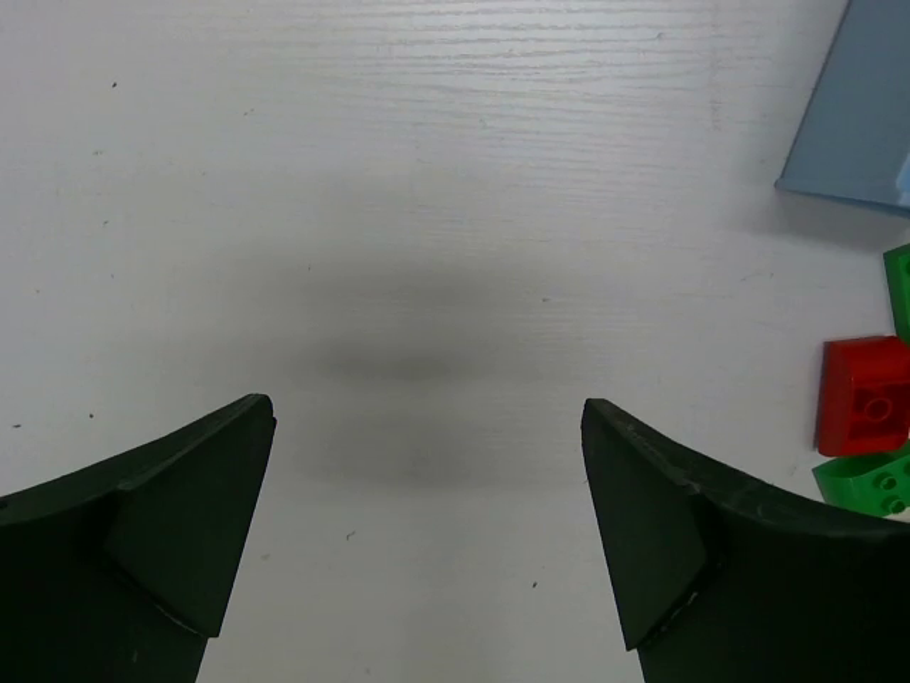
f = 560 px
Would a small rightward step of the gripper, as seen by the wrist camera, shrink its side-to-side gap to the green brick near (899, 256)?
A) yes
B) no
A) yes
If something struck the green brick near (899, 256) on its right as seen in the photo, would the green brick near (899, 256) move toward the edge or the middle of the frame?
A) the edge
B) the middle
B) the middle
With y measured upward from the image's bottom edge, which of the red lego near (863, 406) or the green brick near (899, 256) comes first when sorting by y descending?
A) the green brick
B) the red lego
A) the green brick
